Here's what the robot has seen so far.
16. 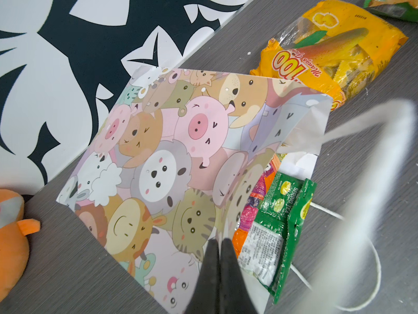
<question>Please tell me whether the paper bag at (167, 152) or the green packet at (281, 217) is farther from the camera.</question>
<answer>The green packet</answer>
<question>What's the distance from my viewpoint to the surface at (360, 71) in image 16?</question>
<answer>21.3cm</answer>
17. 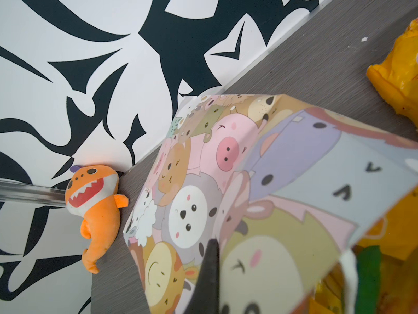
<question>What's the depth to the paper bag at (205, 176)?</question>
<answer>15.0cm</answer>
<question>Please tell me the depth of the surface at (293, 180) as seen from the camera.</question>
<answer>6.3cm</answer>
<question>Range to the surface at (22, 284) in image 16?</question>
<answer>37.2cm</answer>
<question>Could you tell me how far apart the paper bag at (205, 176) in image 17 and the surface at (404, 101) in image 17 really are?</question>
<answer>23.9cm</answer>
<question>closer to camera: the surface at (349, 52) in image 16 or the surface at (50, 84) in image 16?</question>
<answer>The surface at (349, 52) in image 16</answer>
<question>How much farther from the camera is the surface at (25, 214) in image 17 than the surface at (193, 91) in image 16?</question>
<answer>27.7cm</answer>
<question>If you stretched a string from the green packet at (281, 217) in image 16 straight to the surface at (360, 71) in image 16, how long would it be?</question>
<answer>20.5cm</answer>
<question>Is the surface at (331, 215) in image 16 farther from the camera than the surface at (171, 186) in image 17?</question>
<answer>Yes</answer>
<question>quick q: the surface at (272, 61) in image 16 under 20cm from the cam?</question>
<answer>No</answer>
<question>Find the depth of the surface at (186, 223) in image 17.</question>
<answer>15.0cm</answer>
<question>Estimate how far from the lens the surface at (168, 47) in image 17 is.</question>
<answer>32.6cm</answer>
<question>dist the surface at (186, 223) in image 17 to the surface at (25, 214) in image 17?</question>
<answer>56.0cm</answer>
